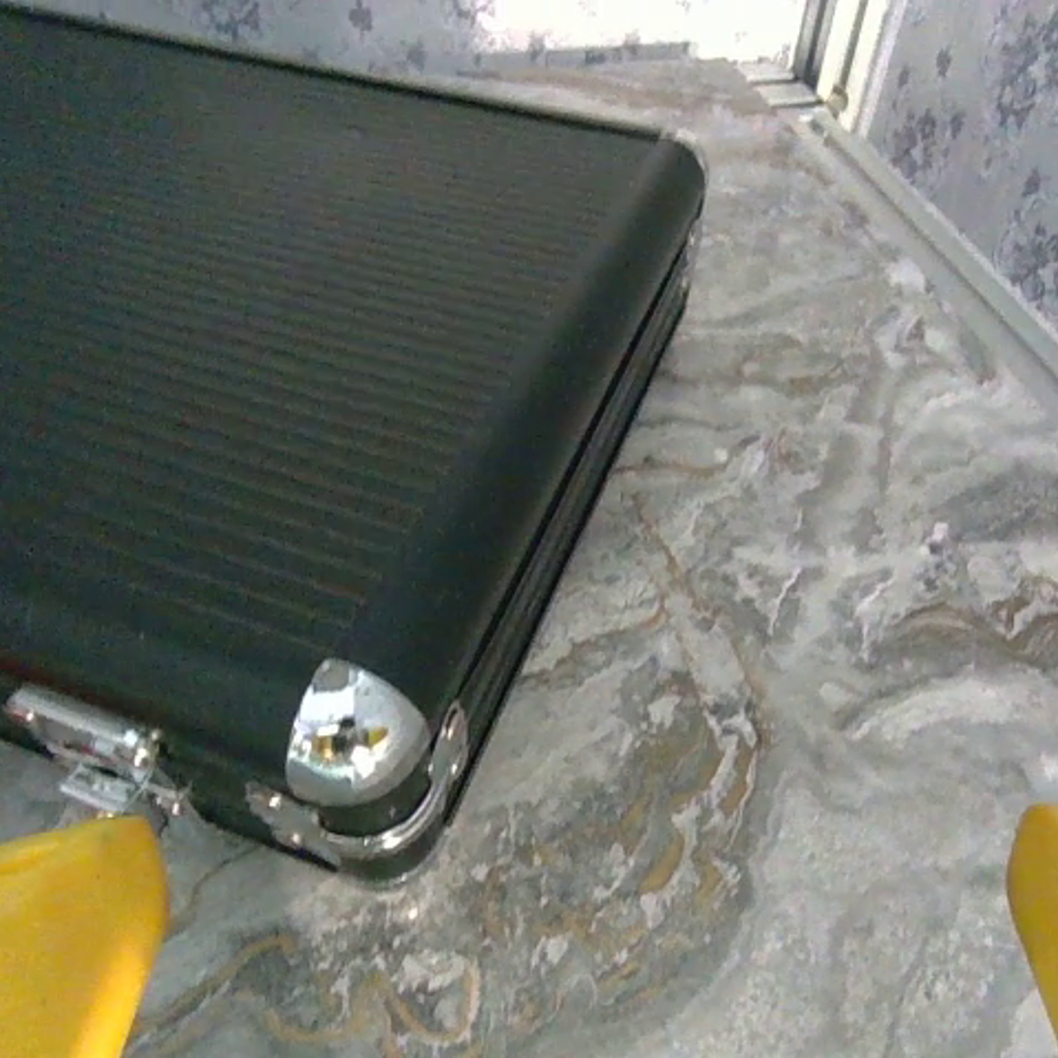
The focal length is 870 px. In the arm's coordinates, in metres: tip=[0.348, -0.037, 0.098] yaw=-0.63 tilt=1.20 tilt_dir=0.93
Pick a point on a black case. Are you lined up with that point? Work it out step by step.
Black case: at (263, 361)
Going straight down, the gripper lands at: (577, 1039)
Offset right in the image ≈ -0.063 m
Offset up in the image ≈ 0.103 m
Image right, in the arm's axes = (cos(yaw), sin(yaw)) = (cos(-0.63), sin(-0.63)) = (0.808, -0.589)
Image up, in the arm's axes = (-sin(yaw), cos(yaw)) = (0.589, 0.808)
Move = offset right × image right + offset up × image up = -0.063 × (0.808, -0.589) + 0.103 × (0.589, 0.808) = (0.010, 0.120) m
New position = tip + move = (0.348, -0.037) + (0.010, 0.120) = (0.358, 0.083) m
Length of the move = √(0.010² + 0.120²) = 0.120 m
Lined up (within 0.02 m)? 0.120 ≥ 0.02, so no
